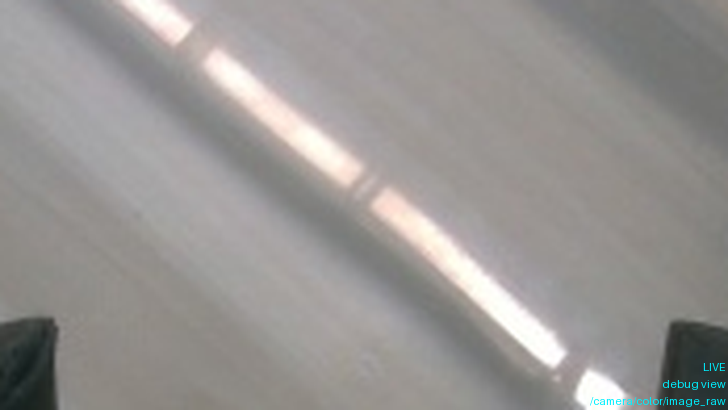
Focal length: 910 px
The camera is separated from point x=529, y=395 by 203 mm.
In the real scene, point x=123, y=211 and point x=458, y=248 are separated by 77 mm, point to point.
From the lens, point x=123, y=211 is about 207 mm away.
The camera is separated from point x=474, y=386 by 203 mm.
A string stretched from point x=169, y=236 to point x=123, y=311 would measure 20 mm.
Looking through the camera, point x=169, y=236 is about 207 mm away.
